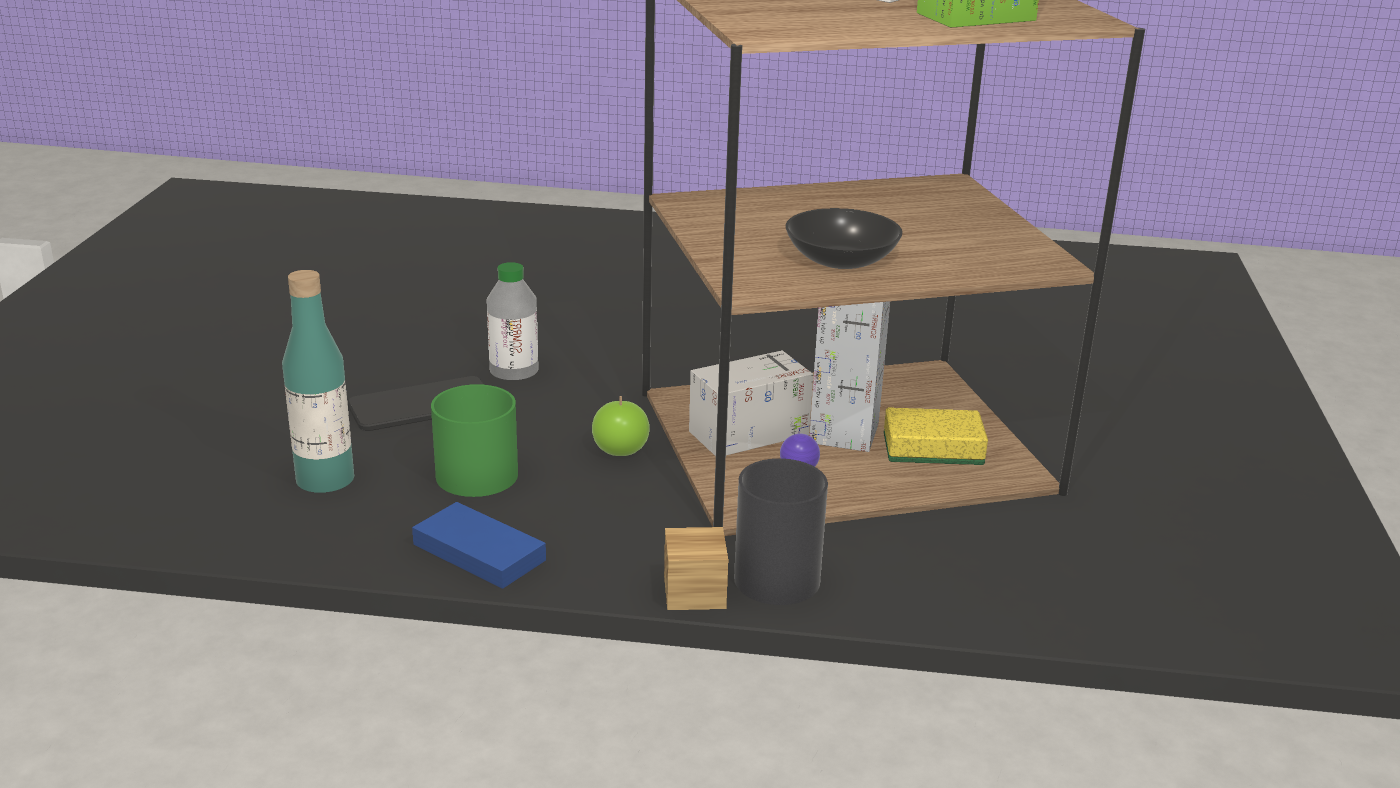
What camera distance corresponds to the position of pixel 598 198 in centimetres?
484.1

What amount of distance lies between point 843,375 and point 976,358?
33.3cm

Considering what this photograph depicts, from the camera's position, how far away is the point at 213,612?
276.3 centimetres

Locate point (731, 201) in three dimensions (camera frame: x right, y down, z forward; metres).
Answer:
(0.028, -0.170, 1.286)

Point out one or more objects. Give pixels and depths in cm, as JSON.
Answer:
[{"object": "ball", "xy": [800, 449], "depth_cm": 153.0}, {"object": "box", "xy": [849, 374], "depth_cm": 156.4}]

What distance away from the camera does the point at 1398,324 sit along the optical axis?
4104mm

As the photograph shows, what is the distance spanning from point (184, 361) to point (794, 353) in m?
0.749

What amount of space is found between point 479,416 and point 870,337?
426 mm

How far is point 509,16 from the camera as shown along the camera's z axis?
4683 millimetres

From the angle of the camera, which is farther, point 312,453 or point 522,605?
point 312,453

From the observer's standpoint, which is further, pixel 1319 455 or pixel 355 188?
pixel 355 188

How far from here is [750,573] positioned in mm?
1352

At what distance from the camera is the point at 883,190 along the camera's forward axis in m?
1.639

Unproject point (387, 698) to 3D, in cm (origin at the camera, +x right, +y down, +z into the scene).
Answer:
(-54.9, 53.5, 255.5)

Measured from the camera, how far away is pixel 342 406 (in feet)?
4.872

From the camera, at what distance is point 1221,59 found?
438.3cm

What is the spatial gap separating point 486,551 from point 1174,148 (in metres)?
3.680

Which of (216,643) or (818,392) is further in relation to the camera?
(216,643)
